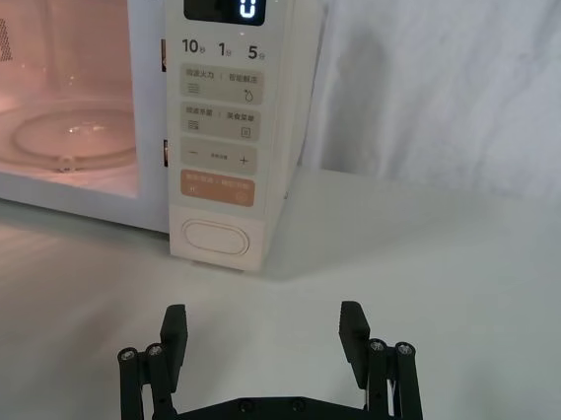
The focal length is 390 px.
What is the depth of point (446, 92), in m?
0.552
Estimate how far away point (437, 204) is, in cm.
48.7
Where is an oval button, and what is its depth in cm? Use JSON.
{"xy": [213, 237], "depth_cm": 32.1}
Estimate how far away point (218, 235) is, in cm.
31.9
